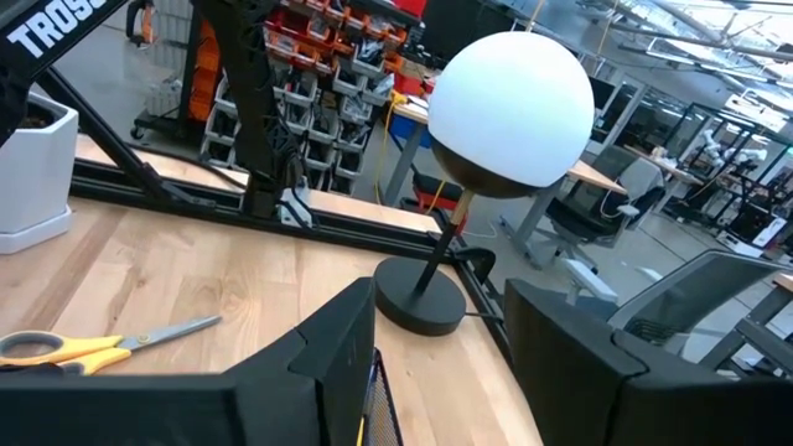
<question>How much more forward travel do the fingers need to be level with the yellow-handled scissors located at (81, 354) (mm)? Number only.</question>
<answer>192</answer>
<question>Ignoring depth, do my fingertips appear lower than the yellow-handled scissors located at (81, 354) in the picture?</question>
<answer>no</answer>
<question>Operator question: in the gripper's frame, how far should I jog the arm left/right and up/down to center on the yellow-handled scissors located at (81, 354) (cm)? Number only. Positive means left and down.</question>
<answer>(+29.4, +17.6)</answer>
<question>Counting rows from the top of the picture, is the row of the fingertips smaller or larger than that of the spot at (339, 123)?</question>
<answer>larger</answer>
